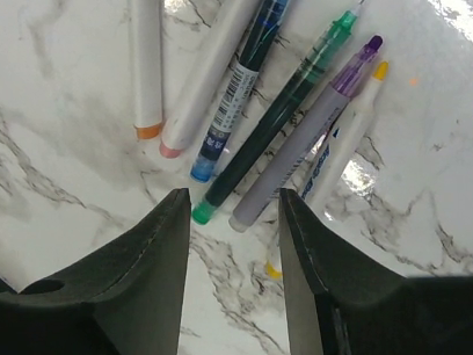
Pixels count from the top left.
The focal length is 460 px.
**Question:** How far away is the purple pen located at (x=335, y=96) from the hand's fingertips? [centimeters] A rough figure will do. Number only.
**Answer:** 6

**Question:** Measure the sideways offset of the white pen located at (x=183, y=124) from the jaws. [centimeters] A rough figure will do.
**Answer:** 2 to the left

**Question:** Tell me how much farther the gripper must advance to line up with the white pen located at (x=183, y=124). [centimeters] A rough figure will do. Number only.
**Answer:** 5

